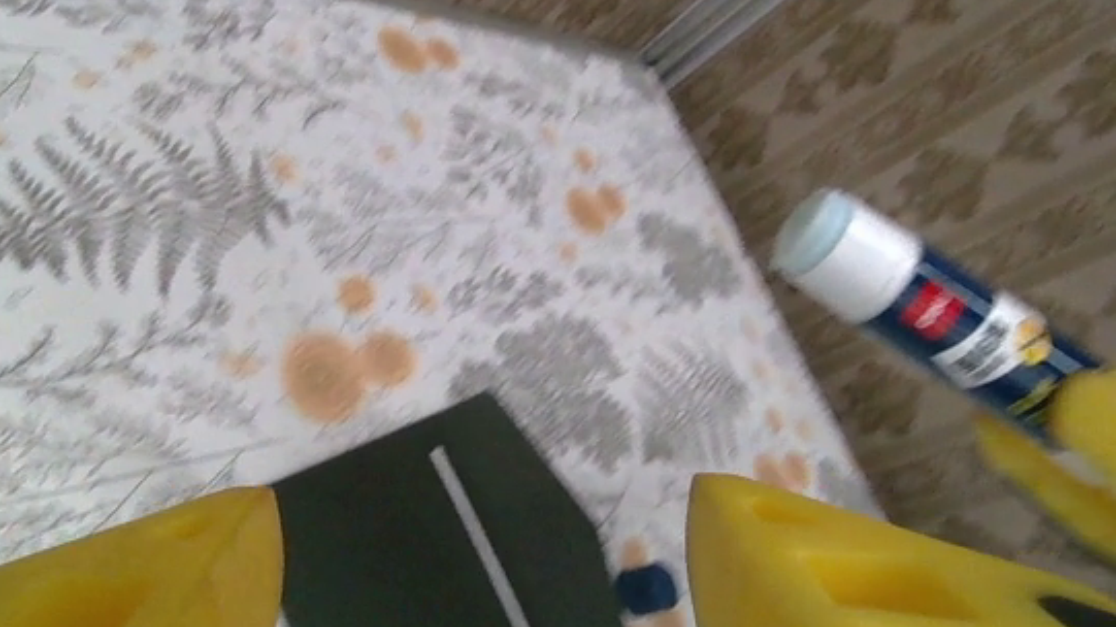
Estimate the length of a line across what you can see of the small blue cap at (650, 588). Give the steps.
Real size ~ 3.1 cm
Edges: (618, 596), (674, 583)
Apparent size = sqrt((674 - 618)**2 + (596 - 583)**2) = 57 px
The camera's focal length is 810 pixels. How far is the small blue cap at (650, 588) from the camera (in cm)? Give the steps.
Distance from the camera = focal length * real size / apparent size = 810 * 3.1 / 57 = 44.1 cm
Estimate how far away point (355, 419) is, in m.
0.393
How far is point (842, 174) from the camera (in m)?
0.744
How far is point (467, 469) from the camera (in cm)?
41.6
